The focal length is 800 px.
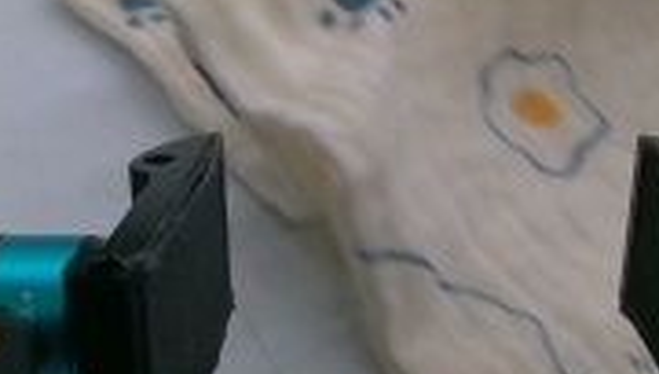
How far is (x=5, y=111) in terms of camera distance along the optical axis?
0.535ft

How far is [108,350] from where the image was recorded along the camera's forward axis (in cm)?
7.3

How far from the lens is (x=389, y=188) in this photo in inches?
5.27

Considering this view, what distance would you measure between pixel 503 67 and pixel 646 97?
34 mm

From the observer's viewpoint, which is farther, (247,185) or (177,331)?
(247,185)

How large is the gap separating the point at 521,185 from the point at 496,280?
0.02 m

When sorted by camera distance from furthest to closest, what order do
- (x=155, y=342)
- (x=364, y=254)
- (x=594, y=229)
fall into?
(x=594, y=229) → (x=364, y=254) → (x=155, y=342)

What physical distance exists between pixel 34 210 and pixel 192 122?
1.36 inches

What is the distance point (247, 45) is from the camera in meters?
0.14

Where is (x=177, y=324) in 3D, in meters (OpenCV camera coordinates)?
(-0.015, 0.014, 0.081)

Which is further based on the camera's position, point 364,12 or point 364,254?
point 364,12

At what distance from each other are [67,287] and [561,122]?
12.2 centimetres

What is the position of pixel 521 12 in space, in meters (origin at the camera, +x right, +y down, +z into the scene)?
(0.042, -0.038, 0.170)

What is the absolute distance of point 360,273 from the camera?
137 millimetres

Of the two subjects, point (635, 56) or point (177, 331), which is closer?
point (177, 331)

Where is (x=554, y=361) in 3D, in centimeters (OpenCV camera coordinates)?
(3.9, 3.0, 13.7)

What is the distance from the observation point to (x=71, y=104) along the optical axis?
16.5 centimetres

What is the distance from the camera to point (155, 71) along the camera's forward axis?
6.65 inches

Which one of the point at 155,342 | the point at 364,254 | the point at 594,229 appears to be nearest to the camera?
the point at 155,342

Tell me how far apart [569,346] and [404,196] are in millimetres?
39

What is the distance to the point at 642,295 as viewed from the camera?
0.329ft

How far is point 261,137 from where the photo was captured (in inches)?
5.28

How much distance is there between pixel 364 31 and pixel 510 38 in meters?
0.04
